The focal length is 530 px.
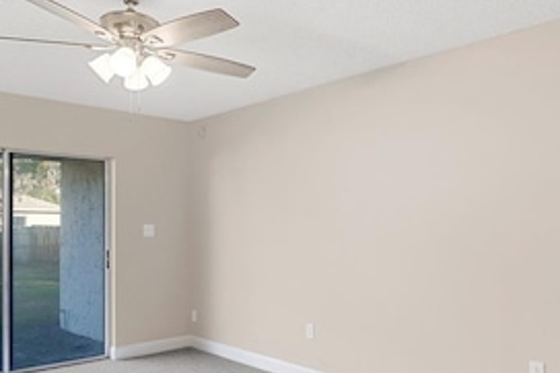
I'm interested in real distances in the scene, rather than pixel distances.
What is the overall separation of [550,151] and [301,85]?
2102 mm

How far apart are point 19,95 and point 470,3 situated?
3814mm

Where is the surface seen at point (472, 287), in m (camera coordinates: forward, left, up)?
(3.25, -1.23, -0.64)

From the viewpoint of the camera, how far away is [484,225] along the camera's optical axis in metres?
3.20

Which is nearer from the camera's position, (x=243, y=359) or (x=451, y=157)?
(x=451, y=157)

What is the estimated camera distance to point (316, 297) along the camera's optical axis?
4299mm

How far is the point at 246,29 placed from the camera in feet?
10.4

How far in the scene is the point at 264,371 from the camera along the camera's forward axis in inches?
182

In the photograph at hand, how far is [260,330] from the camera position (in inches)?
189

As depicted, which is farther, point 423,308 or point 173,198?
point 173,198

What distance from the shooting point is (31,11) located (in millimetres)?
2910

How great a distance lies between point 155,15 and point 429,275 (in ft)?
7.62

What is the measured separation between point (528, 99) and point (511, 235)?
80 centimetres

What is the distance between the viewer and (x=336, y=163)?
4207 mm

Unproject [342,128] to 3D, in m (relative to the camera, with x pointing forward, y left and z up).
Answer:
(4.18, -0.51, 0.44)

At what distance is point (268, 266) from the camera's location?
15.6 feet

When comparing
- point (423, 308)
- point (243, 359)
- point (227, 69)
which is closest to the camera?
point (227, 69)

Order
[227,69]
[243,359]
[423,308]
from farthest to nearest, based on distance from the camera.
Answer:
1. [243,359]
2. [423,308]
3. [227,69]

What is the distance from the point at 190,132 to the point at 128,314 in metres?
1.99

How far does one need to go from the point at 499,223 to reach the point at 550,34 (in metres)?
1.11

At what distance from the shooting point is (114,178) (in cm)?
530

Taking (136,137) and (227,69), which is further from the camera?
(136,137)

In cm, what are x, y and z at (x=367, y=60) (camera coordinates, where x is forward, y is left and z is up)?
(372, -63, 87)
